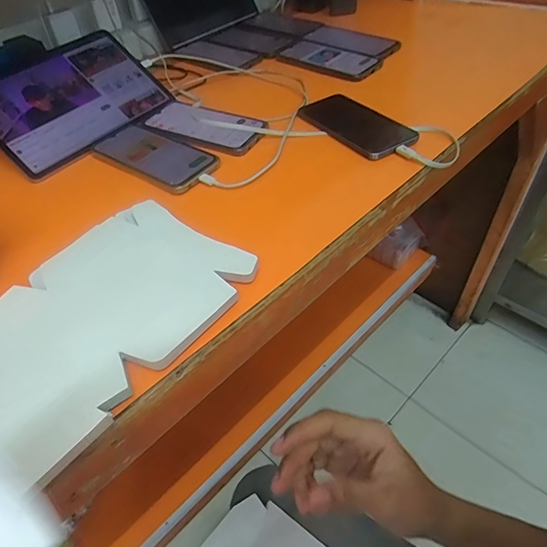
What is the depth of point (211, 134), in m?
0.576
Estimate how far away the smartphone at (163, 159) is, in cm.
54.3
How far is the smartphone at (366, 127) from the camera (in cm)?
56.2
